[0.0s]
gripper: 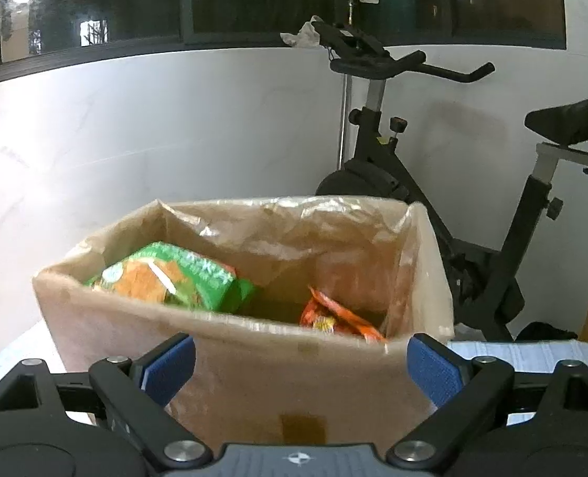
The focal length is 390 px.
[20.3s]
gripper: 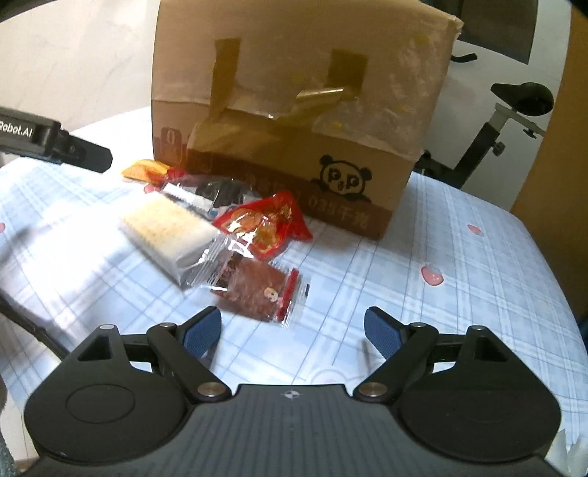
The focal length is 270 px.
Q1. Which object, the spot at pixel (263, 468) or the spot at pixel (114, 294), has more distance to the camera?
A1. The spot at pixel (114, 294)

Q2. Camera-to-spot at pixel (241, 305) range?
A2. 0.157 m

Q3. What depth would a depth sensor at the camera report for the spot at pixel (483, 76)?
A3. 0.760 m

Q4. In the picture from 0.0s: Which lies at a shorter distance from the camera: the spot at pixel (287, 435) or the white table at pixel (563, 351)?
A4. The spot at pixel (287, 435)

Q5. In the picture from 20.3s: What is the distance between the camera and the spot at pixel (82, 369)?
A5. 0.051 m

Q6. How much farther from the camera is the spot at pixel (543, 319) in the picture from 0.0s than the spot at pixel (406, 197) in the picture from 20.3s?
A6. 0.686 m

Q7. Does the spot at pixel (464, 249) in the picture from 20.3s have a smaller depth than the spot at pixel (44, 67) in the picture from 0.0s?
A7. Yes

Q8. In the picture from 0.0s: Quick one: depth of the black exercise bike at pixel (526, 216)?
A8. 0.795 m

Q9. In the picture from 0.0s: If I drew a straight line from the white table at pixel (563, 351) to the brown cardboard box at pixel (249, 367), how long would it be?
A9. 0.451 m

